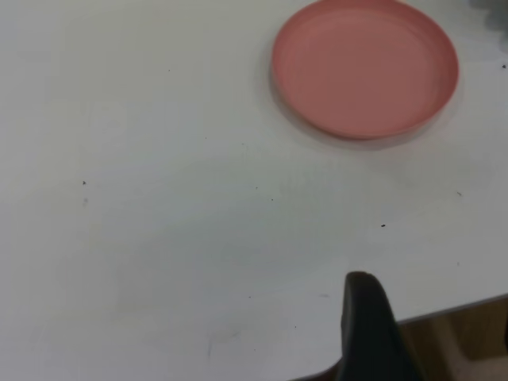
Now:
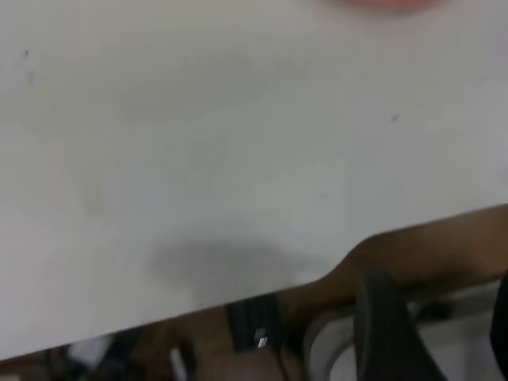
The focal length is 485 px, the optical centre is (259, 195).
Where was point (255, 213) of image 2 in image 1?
[266, 299]
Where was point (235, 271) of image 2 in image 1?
[249, 354]
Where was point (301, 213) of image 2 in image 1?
[307, 300]
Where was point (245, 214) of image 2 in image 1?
[257, 301]
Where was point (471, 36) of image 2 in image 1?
[440, 155]
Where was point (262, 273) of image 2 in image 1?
[274, 356]
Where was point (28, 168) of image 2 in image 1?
[73, 267]
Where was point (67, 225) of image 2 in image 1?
[101, 313]
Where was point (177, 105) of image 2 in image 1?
[198, 214]
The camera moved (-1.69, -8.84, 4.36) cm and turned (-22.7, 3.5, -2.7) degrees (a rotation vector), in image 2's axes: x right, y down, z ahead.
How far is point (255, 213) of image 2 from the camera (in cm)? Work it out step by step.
Match in image 1: (266, 299)
Lens distortion: small
With the camera's turn undone = (266, 299) rotated by (22.7, -3.5, 2.7) degrees = (236, 104)
Parallax in y = 104 - 213 = -109 px
Pixels from centre = 104 - 195 = -91 px
Depth = (focal length * move down - pixels from centre * move ahead) / parallax = (485 * (-8.84) - (-91) * 4.36) / (-109) = (-4287.4 - (-396.76)) / (-109) = -3890.64 / (-109) = 35.7 cm
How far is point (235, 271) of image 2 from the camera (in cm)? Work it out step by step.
Match in image 1: (249, 354)
Lens distortion: small
With the camera's turn undone = (249, 354) rotated by (22.7, -3.5, 2.7) degrees = (217, 155)
Parallax in y = 155 - 271 = -116 px
Pixels from centre = 155 - 195 = -40 px
Depth = (focal length * move down - pixels from centre * move ahead) / parallax = (485 * (-8.84) - (-40) * 4.36) / (-116) = (-4287.4 - (-174.4)) / (-116) = -4113 / (-116) = 35.5 cm
